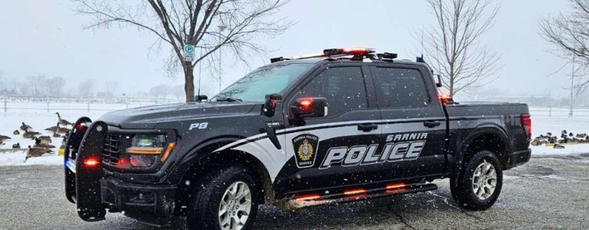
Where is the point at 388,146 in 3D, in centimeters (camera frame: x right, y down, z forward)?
(101, 34, 535)

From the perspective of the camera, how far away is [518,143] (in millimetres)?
6691

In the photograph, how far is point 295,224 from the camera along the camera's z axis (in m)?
5.39

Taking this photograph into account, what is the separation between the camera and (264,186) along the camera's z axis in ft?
15.4

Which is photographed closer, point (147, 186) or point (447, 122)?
point (147, 186)

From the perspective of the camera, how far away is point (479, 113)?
6.28 meters

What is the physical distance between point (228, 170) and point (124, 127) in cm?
96

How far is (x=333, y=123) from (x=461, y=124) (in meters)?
1.99

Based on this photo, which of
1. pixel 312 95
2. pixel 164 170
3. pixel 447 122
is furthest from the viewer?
pixel 447 122

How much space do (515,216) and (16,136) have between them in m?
13.2

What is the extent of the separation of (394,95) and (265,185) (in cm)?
191

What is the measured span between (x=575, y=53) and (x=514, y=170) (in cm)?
1062

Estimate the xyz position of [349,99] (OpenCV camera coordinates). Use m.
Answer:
(0.58, -0.16, 5.21)

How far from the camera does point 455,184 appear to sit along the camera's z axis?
6.15m

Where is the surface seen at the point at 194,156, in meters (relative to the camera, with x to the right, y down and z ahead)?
(-0.84, 0.34, 4.14)

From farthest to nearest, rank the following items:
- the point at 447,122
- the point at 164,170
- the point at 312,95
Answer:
1. the point at 447,122
2. the point at 312,95
3. the point at 164,170

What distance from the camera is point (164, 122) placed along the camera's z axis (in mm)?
4117

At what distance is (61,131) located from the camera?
13922mm

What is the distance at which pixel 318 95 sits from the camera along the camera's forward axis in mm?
5047

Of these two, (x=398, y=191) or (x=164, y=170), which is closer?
(x=164, y=170)

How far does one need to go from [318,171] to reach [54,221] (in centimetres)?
292

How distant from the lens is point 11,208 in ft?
19.3

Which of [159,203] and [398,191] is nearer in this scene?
[159,203]
